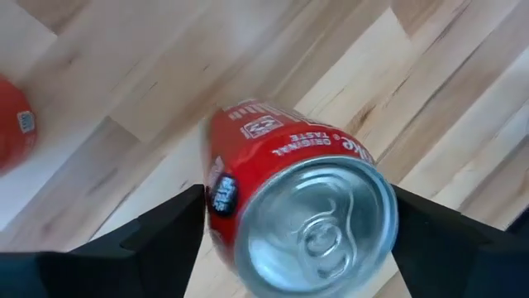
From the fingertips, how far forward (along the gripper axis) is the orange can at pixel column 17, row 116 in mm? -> 35 mm
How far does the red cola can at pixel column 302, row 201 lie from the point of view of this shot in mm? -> 81 mm
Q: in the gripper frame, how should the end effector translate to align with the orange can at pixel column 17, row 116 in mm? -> left: 137 mm, then up: 26 mm
